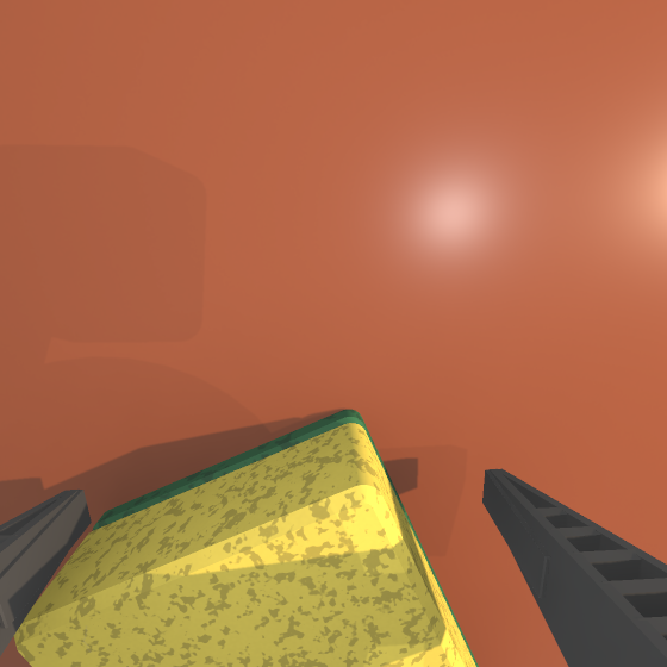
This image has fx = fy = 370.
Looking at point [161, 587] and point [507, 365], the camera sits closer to point [161, 587].
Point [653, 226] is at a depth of 8.4 cm.
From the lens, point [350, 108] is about 7.5 cm away.
